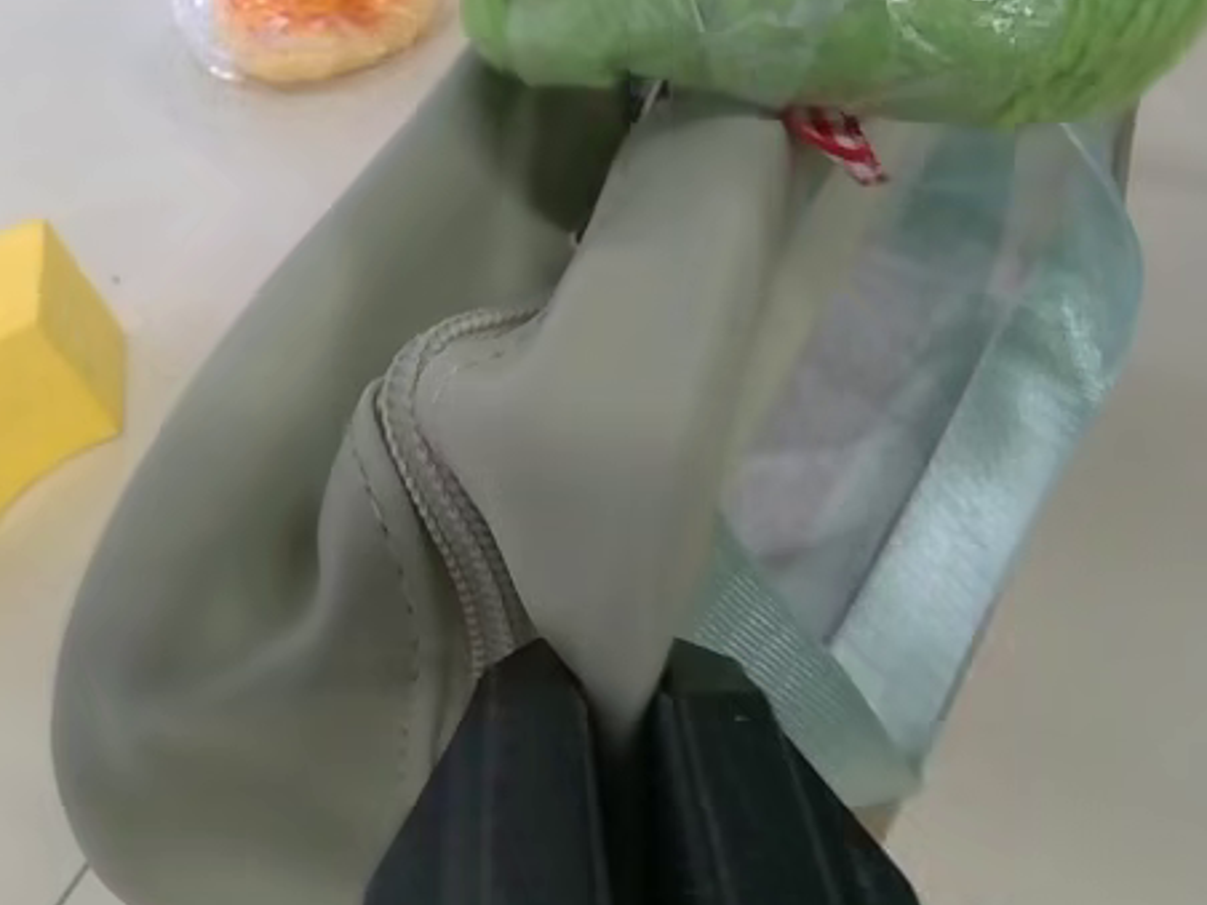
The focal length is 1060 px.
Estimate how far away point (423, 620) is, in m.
0.097
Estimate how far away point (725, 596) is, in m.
0.116
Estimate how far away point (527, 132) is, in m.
0.117
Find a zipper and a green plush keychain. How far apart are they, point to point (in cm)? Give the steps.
Zipper: pixel (498, 626), depth: about 9.2 cm
Green plush keychain: pixel (986, 38), depth: about 9.0 cm
Difference in the image plane: about 6.6 cm
Depth difference = 9.2 - 9.0 = 0.2 cm
Total distance = sqrt(difference in the image plane^2 + depth difference^2) = sqrt(6.6^2 + 0.2^2) = 6.6 cm
